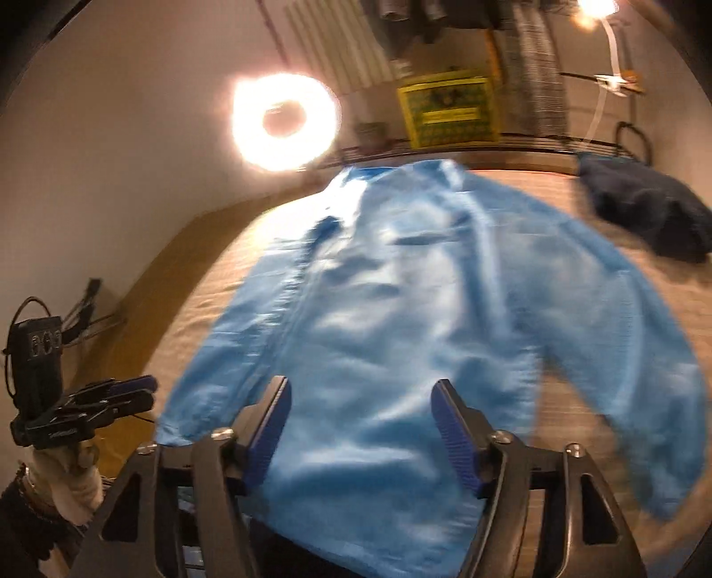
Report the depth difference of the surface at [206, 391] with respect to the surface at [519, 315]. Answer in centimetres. About 8.4 cm.
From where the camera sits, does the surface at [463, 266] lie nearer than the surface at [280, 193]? Yep.
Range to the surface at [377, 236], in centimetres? About 40.8 cm.
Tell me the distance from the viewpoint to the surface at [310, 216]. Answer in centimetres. About 56.1 cm.
